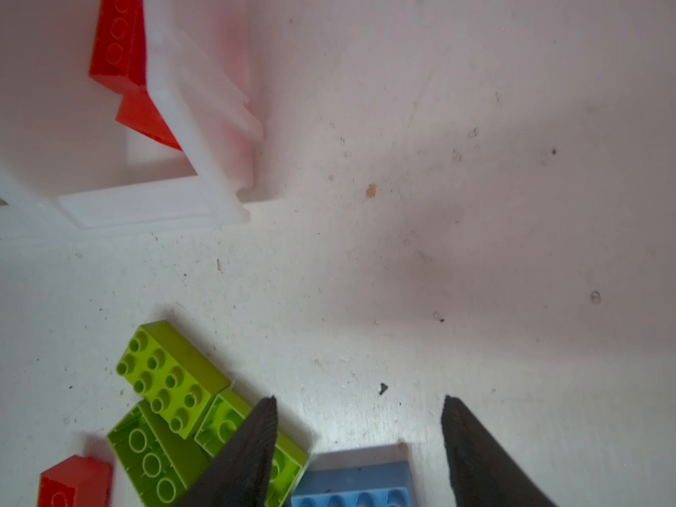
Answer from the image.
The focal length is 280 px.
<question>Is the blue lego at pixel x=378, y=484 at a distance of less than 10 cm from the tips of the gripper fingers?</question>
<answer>Yes.</answer>
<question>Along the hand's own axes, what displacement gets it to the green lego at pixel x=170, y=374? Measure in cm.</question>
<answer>left: 10.7, then down: 4.8, then forward: 5.9</answer>
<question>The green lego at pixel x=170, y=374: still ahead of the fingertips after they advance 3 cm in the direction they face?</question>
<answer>Yes.</answer>
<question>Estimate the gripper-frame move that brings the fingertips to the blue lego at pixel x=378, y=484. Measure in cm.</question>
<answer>right: 1.3, then down: 7.9, then forward: 1.9</answer>
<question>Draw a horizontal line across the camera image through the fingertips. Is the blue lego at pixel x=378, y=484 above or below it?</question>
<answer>Below.</answer>
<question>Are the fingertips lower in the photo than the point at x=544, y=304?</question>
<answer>Yes.</answer>
